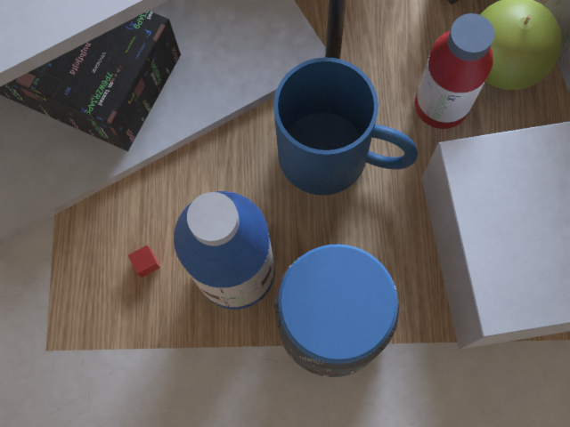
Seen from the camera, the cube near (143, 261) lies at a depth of 60 cm.
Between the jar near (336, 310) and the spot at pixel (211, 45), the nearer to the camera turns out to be the jar near (336, 310).
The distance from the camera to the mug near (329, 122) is 64 cm.
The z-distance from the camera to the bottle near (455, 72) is 56 cm.
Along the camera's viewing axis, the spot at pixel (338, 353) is 49 cm out.
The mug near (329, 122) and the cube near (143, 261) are 19 cm apart.
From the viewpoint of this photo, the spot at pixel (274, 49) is 65 cm away.
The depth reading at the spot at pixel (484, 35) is 53 cm.
